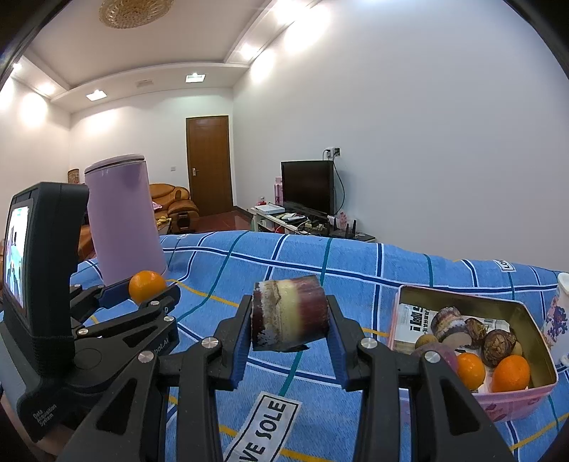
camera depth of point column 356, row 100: 52.7 inches
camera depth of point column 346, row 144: 61.8 inches
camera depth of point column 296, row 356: 8.0 inches
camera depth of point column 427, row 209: 43.4 inches
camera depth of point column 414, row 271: 10.5 inches
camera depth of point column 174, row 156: 140.7 inches
